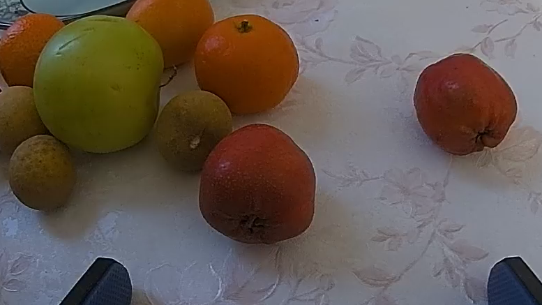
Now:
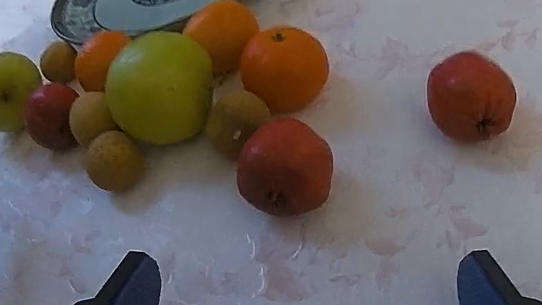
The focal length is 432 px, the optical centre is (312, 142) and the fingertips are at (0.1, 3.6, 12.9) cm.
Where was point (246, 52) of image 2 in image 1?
[203, 44]
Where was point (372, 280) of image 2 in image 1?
out of view
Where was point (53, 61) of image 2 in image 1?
out of view
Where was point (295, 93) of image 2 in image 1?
[261, 93]
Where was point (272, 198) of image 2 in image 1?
[248, 222]
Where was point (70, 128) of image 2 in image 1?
out of view
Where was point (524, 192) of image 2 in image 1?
[521, 210]
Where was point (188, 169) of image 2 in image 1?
[133, 184]
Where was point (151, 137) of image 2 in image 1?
[87, 144]
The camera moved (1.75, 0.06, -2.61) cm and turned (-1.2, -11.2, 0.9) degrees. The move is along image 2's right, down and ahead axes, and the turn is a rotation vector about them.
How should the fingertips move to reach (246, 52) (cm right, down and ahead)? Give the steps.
Match in image 1: (203, 44)
Lens distortion: small
With the camera's turn undone = (203, 44) rotated by (1.2, 11.2, -0.9) degrees = (288, 38)
Shift in x = 288 - 246 = 42 px
Pixels from centre = 288 - 312 = -24 px
Depth = (focal length * move right - pixels from centre * move ahead) / shift = (432 * 1.75 - (-24) * (-2.61)) / 42 = (756 - 62.64) / 42 = 693.36 / 42 = 16.5 cm
Right of the camera = (x - centre x) * depth / focal length = (246 - 312) * 16.5 / 432 = -2.5 cm
Down from the camera = (y - centre y) * depth / focal length = (52 - 142) * 16.5 / 432 = -3.4 cm
From the fingertips = (right, down, depth) - fingertips = (-2.5, -3.4, 16.5) - (0.1, 3.6, 12.9) = (-2.6, -7.0, 3.6) cm
Between the fingers? no
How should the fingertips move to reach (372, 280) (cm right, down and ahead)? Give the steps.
Match in image 1: out of view, so can't triangulate
Estimated depth ~ 13.1 cm
Right of the camera ~ 1.9 cm
Down from the camera ~ 4.4 cm
From the fingertips = (right, down, depth) - fingertips = (1.9, 4.4, 13.1) - (0.1, 3.6, 12.9) = (1.8, 0.8, 0.2) cm
Between the fingers? yes
